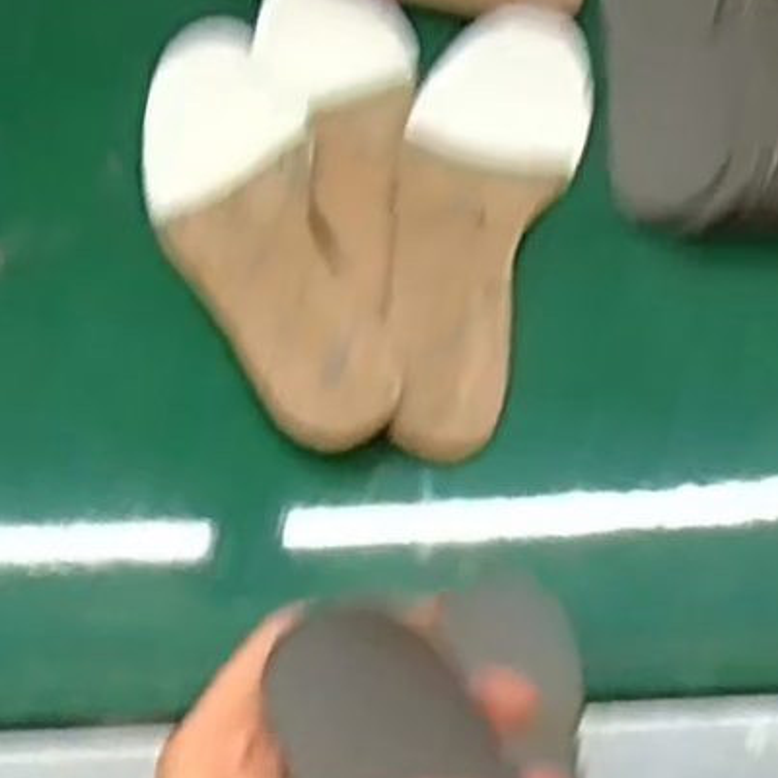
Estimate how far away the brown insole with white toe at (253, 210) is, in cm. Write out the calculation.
Edge pixels: (205, 21), (345, 451)
True span: about 20.9 cm
Span in pixels = sqrt((345 - 205)^2 + (451 - 21)^2) = 452 px
Focal length: about 1480 px
Depth = focal length * true span / span in pixels = 1480 * 20.9 / 452 = 68.4 cm
